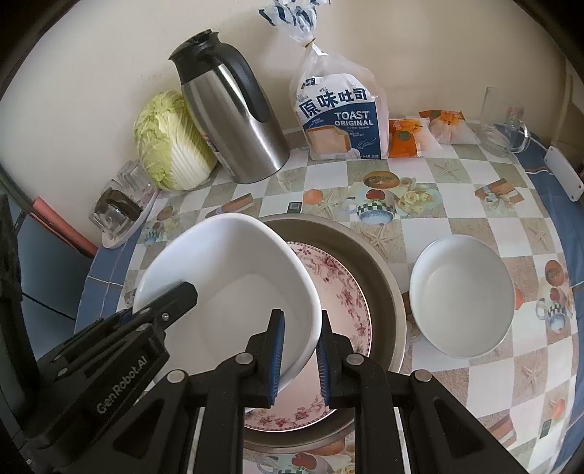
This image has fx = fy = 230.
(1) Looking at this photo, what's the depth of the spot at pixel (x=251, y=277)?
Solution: Approximately 15.8 centimeters
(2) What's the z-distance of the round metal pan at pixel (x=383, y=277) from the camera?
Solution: Approximately 18.1 centimeters
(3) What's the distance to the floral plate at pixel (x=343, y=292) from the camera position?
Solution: Approximately 20.0 centimeters
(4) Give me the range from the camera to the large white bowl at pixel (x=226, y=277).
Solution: Approximately 16.3 centimeters
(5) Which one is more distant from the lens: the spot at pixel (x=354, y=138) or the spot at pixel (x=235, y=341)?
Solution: The spot at pixel (x=354, y=138)
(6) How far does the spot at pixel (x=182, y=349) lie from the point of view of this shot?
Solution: Approximately 13.2 centimeters
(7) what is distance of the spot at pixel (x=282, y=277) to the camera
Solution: Approximately 13.2 centimeters
